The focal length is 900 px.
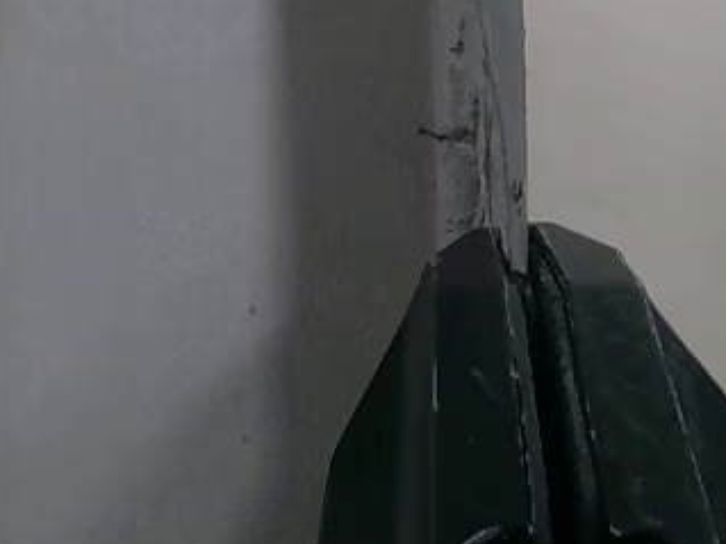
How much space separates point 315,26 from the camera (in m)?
0.120

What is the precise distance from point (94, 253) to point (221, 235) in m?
0.015

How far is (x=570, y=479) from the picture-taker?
0.066 metres

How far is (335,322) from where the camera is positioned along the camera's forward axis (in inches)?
4.42

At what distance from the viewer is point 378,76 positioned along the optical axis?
11.9cm

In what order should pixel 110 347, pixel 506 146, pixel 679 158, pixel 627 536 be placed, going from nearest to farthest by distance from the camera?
pixel 627 536 < pixel 506 146 < pixel 110 347 < pixel 679 158

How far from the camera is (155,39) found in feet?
0.373

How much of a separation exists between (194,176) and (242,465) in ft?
0.115

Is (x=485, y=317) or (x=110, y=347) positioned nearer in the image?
(x=485, y=317)

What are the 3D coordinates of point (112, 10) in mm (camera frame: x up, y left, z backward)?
(33, 32, -114)

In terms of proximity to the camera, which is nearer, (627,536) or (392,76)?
(627,536)

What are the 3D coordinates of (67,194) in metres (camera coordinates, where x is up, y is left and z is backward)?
(0.010, 0.036, -0.111)

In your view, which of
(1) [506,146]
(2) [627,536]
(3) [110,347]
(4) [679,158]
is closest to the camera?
(2) [627,536]

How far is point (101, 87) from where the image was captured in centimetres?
11.3

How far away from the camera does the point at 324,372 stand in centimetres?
11.2

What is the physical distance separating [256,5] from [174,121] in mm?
20

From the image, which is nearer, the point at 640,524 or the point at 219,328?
the point at 640,524

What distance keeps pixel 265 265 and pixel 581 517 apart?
5.8 cm

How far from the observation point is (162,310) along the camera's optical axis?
110 millimetres

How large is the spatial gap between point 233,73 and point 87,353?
0.038 m

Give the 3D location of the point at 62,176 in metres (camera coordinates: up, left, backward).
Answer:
(0.012, 0.036, -0.112)

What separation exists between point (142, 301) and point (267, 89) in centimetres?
3.0

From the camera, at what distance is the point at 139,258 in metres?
0.111
